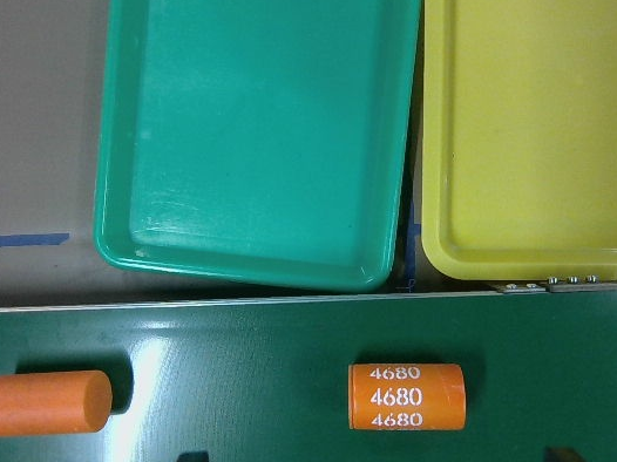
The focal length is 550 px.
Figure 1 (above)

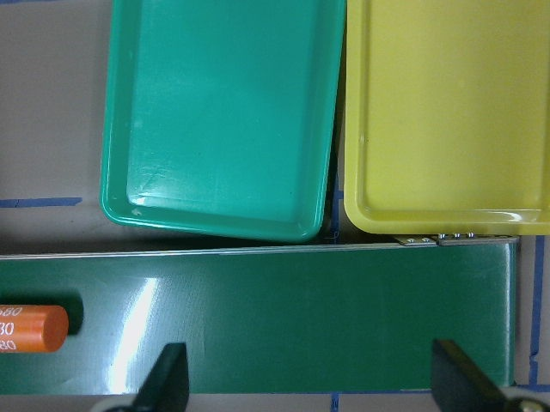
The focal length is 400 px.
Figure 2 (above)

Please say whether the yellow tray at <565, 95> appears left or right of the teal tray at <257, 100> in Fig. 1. Right.
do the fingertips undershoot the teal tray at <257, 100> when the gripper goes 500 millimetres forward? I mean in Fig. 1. No.
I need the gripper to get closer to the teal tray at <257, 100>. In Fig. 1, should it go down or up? Up.
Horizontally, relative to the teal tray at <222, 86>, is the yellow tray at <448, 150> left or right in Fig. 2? Right.
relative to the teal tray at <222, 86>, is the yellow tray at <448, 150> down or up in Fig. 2 Down.
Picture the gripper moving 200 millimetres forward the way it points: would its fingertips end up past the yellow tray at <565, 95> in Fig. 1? No.
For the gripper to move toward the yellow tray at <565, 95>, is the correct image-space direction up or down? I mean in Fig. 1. Up.
